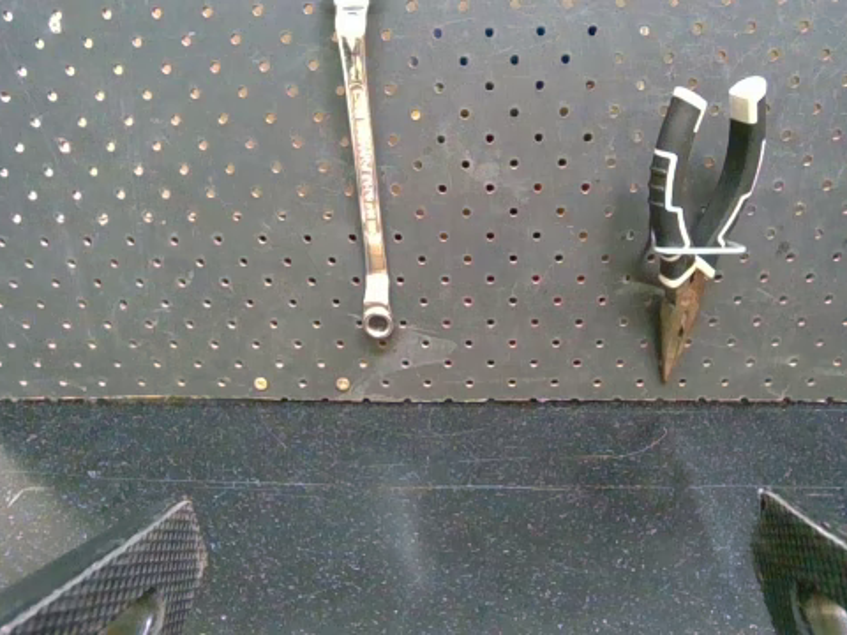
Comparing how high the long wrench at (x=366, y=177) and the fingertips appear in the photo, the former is higher.
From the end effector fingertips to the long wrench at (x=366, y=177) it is 9.7 inches.
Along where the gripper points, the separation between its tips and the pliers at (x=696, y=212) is 9.7 inches.
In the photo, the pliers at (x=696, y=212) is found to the right of the gripper.
